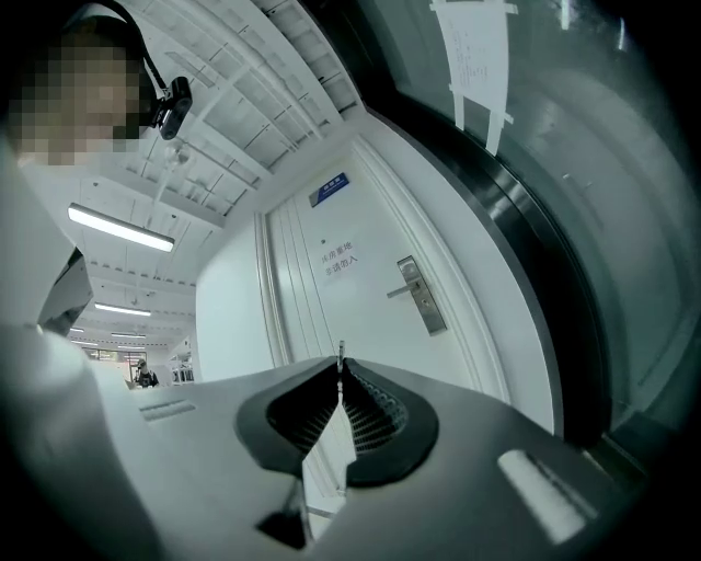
Looking at the point at <279, 222> and the point at <405, 135>, the one further back is the point at <279, 222>.
The camera sees the point at <359, 140> at a depth of 35 inches.
Between the point at <412, 330> and the point at <272, 285>, the lens is nearest to the point at <412, 330>.
Straight-line distance, the point at <412, 330> to the point at <297, 209>: 41 inches.
The vector from the point at <272, 285> to the point at <225, 316> has a length of 28 inches.
The depth of the point at <297, 209> is 43 inches.
